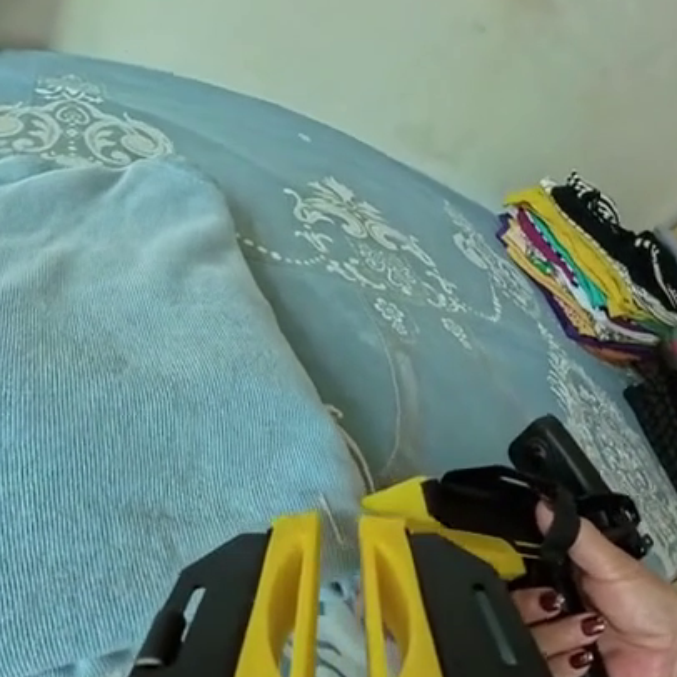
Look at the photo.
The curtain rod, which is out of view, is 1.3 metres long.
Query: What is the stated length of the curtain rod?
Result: 1.3 metres
Query: Report the depth value at the point at (659, 264). (in cm)
Result: 87.6 cm
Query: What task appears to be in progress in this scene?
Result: Handling or folding laundry
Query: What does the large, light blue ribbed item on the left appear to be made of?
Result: Fabric
Query: For my depth test, please say which of the point at (449, 159) and the blue patterned bedspread @ (401, 272) is the farther object.
Result: the point at (449, 159)
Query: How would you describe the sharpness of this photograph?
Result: The image is somewhat soft, with fine details slightly blurred.
